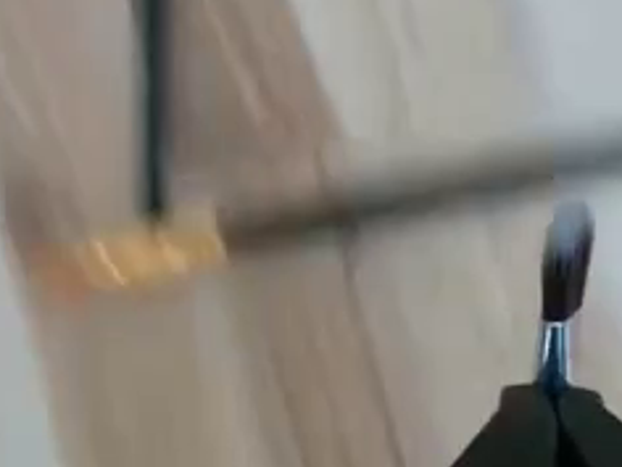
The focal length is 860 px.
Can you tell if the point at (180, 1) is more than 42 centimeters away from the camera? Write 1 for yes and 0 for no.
0
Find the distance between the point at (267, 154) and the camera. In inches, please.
The point at (267, 154) sits about 7.6 inches away.
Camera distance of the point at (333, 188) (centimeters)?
About 18.8 centimeters from the camera.
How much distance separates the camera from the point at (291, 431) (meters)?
0.189 meters.
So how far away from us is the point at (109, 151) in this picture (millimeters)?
The depth is 202 millimeters.
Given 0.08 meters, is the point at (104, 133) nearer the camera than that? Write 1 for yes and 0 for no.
0
